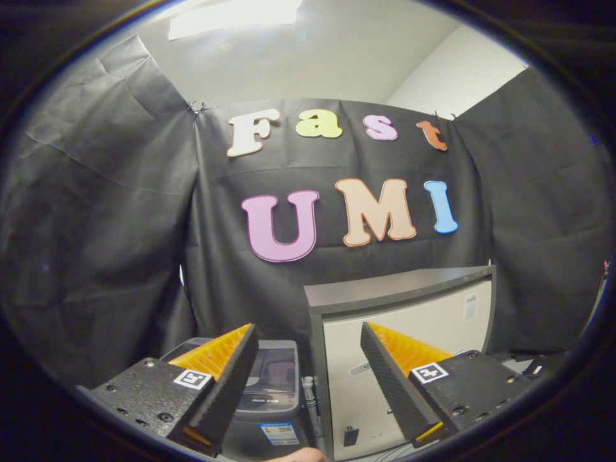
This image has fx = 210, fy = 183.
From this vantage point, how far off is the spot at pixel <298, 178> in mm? 823 millimetres.
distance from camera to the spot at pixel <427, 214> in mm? 824 millimetres.
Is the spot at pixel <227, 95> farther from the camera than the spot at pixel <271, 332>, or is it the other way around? The spot at pixel <227, 95>.
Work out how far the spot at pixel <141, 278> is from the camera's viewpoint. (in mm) 504 millimetres.
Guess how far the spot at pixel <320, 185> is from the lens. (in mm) 822 millimetres.
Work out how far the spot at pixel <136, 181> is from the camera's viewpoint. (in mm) 513 millimetres.
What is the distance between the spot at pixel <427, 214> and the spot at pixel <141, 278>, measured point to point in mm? 1142 millimetres.
